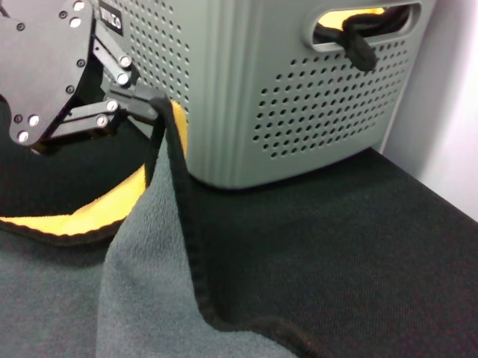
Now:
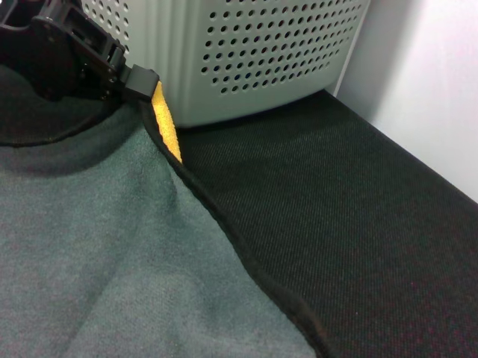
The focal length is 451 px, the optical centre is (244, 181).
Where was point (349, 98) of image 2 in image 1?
[395, 155]
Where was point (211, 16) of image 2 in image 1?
[262, 91]
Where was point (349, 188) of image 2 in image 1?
[399, 247]
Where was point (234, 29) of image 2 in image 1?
[283, 101]
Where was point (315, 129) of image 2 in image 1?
[362, 187]
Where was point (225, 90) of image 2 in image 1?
[274, 154]
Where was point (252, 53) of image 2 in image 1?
[299, 120]
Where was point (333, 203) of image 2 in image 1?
[382, 263]
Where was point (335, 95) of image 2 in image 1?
[382, 151]
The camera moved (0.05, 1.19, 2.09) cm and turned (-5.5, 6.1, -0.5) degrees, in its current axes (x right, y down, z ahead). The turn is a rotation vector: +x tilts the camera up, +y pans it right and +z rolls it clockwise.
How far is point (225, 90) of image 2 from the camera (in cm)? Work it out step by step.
Same point in image 1: (274, 154)
Lens distortion: small
With the camera's turn undone = (274, 154) rotated by (5.5, -6.1, 0.5) degrees = (226, 110)
Disparity in y = 110 - 90 = 20 px
Pixels from centre = 110 - 181 = -71 px
Depth = (focal length * move down - pixels from centre * move ahead) / disparity = (451 * 1.19 - (-71) * 2.09) / 20 = (536.69 - (-148.39)) / 20 = 685.08 / 20 = 34.3 cm
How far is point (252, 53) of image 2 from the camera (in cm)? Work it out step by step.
Same point in image 1: (299, 120)
Lens distortion: small
With the camera's turn undone = (299, 120) rotated by (5.5, -6.1, 0.5) degrees = (252, 76)
Disparity in y = 76 - 53 = 23 px
Pixels from centre = 76 - 181 = -105 px
Depth = (focal length * move down - pixels from centre * move ahead) / disparity = (451 * 1.19 - (-105) * 2.09) / 23 = (536.69 - (-219.45)) / 23 = 756.14 / 23 = 32.9 cm
